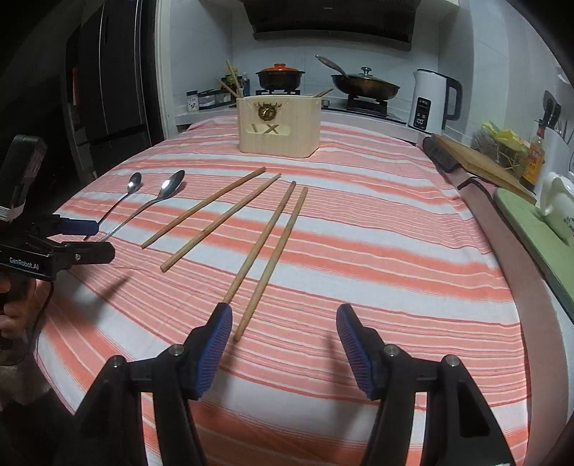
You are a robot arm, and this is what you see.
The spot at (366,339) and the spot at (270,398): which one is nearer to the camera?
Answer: The spot at (366,339) sits closer.
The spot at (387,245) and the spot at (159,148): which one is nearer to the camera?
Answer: The spot at (387,245) sits closer.
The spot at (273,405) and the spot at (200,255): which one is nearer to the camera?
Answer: The spot at (273,405) sits closer.
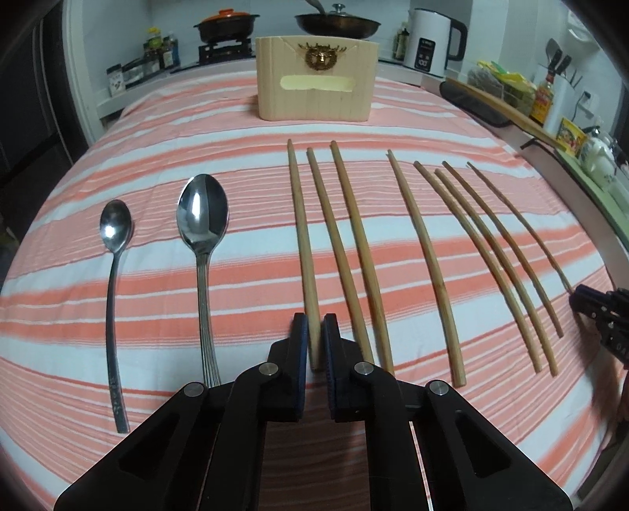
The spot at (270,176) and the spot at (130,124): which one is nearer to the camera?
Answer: The spot at (270,176) sits closer.
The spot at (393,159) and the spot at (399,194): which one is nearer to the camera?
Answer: The spot at (399,194) sits closer.
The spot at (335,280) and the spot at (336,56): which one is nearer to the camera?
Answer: The spot at (335,280) sits closer.
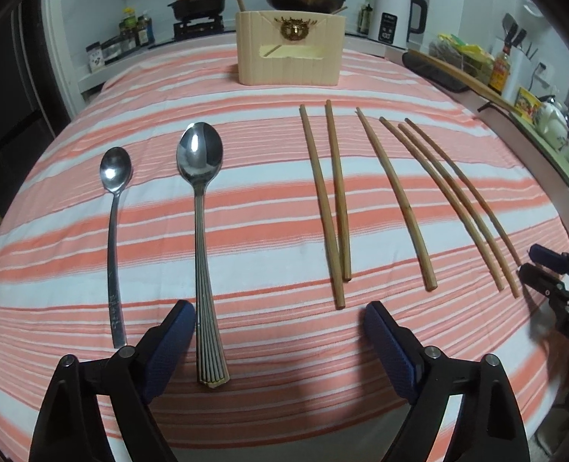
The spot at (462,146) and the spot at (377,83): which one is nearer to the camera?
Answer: The spot at (462,146) sits closer.
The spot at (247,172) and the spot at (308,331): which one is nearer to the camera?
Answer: The spot at (308,331) sits closer.
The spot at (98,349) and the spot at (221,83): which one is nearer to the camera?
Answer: The spot at (98,349) sits closer.
